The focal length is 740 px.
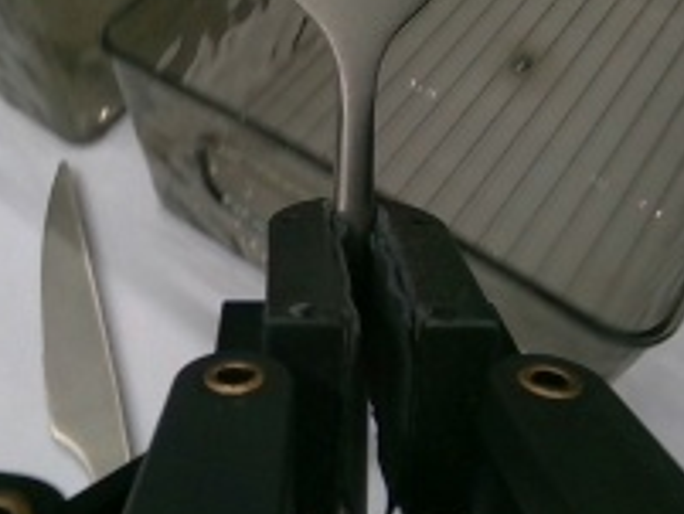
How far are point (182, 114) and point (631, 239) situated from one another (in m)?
0.149

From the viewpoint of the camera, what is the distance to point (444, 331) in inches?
2.93

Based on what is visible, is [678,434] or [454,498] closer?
[454,498]

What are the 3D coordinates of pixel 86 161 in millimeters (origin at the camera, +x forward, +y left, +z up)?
(258, 92, 34)

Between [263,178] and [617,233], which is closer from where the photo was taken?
[263,178]

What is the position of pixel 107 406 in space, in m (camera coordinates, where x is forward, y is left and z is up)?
(0.212, 0.068, -0.043)

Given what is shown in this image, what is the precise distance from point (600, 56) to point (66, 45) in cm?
19.6

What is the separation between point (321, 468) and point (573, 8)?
0.886ft

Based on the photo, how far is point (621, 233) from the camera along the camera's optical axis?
0.810ft

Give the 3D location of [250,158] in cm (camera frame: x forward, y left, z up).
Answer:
(18.5, 2.4, 2.5)

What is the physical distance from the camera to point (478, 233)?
246 mm

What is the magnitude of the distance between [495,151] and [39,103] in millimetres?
161

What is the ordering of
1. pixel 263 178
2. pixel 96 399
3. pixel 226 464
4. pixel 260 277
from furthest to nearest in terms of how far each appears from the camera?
pixel 260 277, pixel 96 399, pixel 263 178, pixel 226 464

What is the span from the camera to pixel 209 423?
2.52 inches

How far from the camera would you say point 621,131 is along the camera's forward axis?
0.269 m

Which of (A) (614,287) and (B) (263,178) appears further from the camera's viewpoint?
(A) (614,287)

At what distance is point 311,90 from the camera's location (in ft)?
0.904

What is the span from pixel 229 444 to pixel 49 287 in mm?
189

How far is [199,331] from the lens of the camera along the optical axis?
0.739 feet

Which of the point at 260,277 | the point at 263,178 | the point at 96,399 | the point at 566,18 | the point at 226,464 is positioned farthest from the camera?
the point at 566,18

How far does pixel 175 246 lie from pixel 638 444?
0.195 m

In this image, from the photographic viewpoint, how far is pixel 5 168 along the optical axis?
10.09 inches

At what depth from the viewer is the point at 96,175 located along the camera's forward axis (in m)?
0.255
